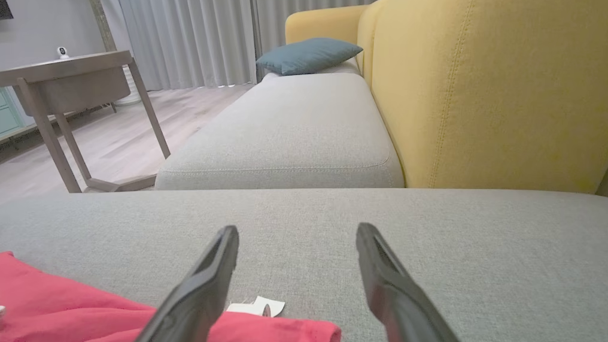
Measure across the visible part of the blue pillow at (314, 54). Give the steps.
True size ≈ 50.8 cm
Endpoints: (265, 67), (353, 45)
Size in pixels = sqrt((353 - 265)^2 + (67 - 45)^2) = 91 px
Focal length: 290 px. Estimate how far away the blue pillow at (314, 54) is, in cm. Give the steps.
Depth = focal length * true size / size in pixels = 290 * 50.8 / 91 = 161.9 cm
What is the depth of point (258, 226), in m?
0.356
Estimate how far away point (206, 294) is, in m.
0.080
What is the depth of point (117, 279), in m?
0.297
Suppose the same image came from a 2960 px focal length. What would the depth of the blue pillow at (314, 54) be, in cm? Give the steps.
Depth = focal length * true size / size in pixels = 2960 * 50.8 / 91 = 1652.4 cm
